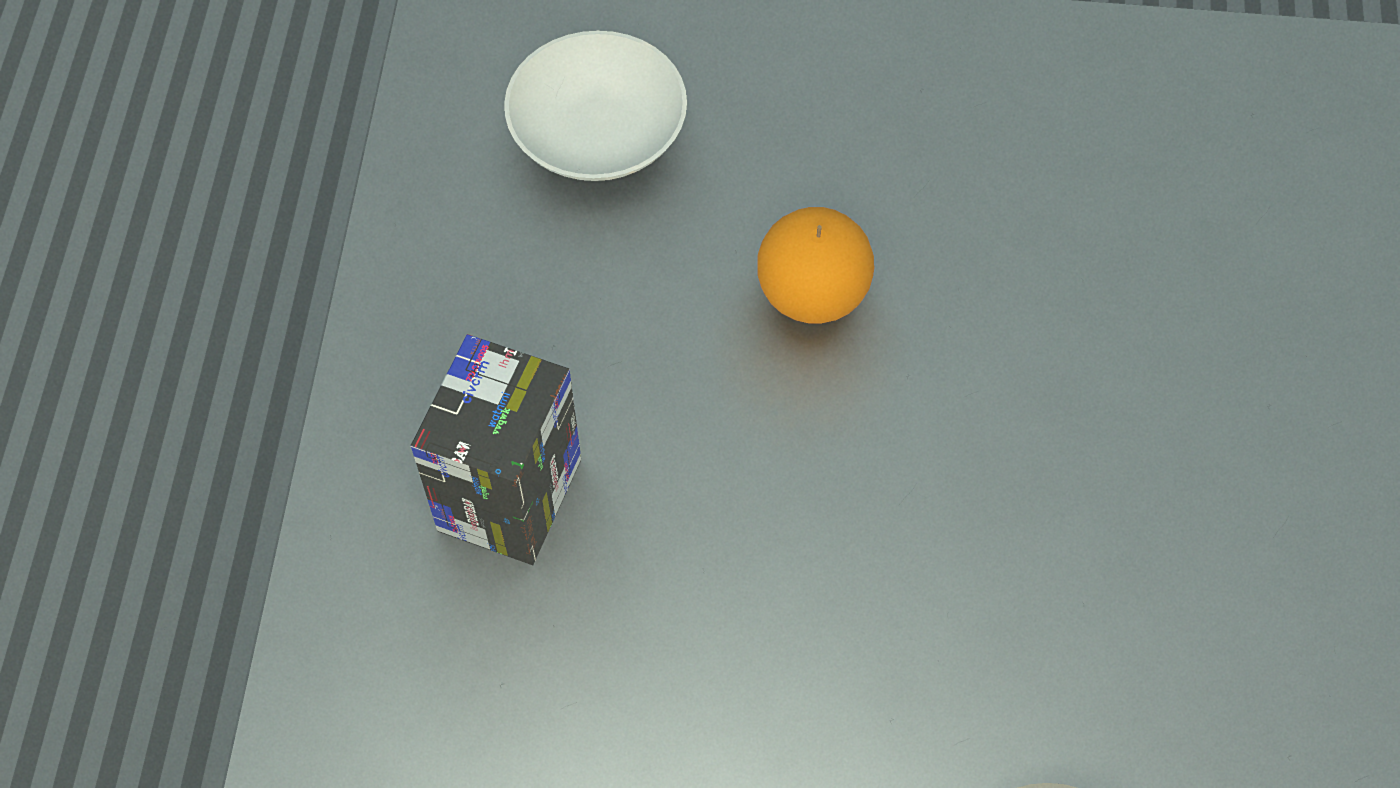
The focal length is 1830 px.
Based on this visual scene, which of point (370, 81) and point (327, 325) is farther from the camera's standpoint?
point (370, 81)

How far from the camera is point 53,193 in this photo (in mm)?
2006

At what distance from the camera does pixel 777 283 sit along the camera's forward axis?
114.4 cm

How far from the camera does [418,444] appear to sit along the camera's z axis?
39.90 inches

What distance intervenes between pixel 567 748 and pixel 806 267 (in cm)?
32.5

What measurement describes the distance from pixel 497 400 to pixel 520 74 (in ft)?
1.014

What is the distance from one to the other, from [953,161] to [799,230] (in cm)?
16.3

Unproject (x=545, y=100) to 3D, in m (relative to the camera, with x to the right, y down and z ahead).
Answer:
(-0.106, -0.202, 1.260)

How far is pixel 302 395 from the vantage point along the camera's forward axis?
1.888 metres

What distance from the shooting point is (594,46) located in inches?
49.72

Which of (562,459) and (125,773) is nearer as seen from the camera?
(562,459)

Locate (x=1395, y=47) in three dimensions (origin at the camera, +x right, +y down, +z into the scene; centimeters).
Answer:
(49.0, -24.4, 129.3)

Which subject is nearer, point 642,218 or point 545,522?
point 545,522

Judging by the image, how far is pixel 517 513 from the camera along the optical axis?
1043 millimetres

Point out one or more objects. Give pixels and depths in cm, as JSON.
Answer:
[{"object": "bowl", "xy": [595, 105], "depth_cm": 126.5}]

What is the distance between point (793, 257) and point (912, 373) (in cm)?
11.1

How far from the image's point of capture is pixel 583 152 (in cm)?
124.6

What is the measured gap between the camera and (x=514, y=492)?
1.017 meters
